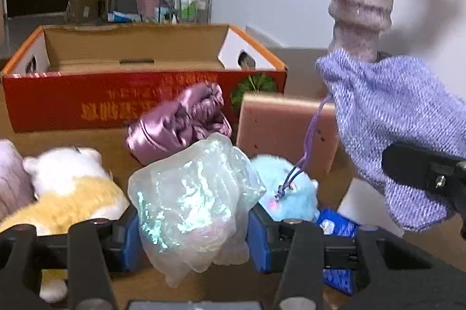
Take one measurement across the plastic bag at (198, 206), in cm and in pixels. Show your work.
True size ~ 5.2 cm
Edges: (173, 155), (227, 265)
Apparent size = sqrt((227 - 173)**2 + (265 - 155)**2) = 123 px
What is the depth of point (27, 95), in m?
0.348
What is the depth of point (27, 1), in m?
4.201
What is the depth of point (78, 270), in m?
0.074
